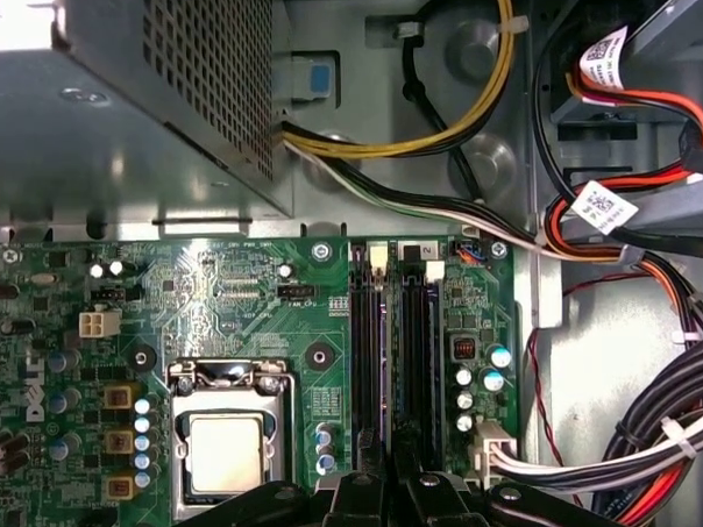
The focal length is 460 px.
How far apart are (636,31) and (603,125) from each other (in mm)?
69

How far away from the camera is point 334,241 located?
19.1 centimetres

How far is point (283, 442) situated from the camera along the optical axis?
0.603 feet

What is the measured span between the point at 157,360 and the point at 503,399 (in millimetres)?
142

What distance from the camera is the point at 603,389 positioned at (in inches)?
7.81

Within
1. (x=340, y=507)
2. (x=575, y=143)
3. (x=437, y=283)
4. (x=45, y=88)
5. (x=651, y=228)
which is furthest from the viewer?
(x=575, y=143)

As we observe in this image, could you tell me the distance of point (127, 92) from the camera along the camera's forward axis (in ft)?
0.215

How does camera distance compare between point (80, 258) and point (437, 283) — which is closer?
point (437, 283)

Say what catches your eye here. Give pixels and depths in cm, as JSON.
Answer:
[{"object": "green motherboard", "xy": [220, 298], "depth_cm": 19.2}]

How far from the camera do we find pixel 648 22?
12.3 cm

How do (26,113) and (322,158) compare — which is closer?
(26,113)

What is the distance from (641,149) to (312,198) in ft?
0.462

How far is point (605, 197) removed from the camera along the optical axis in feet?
0.370

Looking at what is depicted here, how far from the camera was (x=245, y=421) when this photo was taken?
18.4cm

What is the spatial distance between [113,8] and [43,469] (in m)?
0.203

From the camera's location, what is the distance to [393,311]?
0.178 m

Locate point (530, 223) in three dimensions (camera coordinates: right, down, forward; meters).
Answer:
(0.076, -0.017, 0.196)

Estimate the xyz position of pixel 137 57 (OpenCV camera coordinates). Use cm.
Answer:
(-3.2, -3.1, 6.9)
